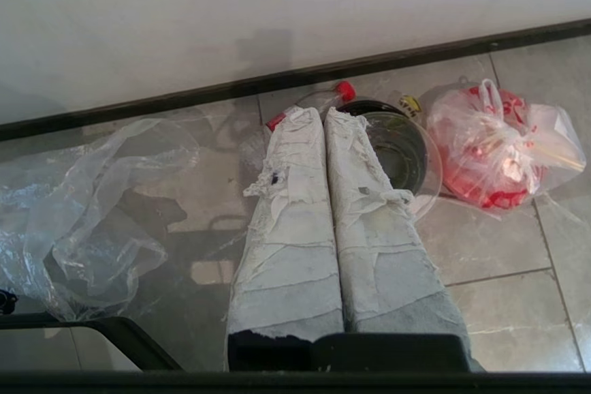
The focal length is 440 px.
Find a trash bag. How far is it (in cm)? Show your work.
Position in the image: (507, 139)
Opposite edges: (442, 162), (570, 120)
Apparent span = sqrt((570 - 442)^2 + (162 - 120)^2) = 135 px
Actual span: about 18.9 cm
Depth = focal length * actual span / apparent span = 440 * 18.9 / 135 = 61.6 cm
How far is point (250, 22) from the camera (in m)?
0.569
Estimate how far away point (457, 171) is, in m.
0.632
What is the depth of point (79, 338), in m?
0.437
